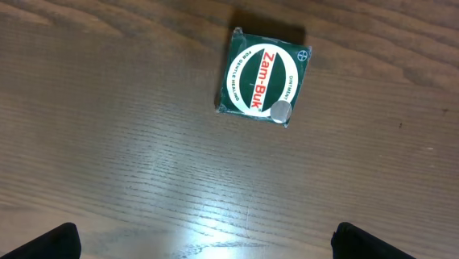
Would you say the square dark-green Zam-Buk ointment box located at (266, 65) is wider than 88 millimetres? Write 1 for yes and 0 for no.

0

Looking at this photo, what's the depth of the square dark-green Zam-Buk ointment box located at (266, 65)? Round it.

20 centimetres

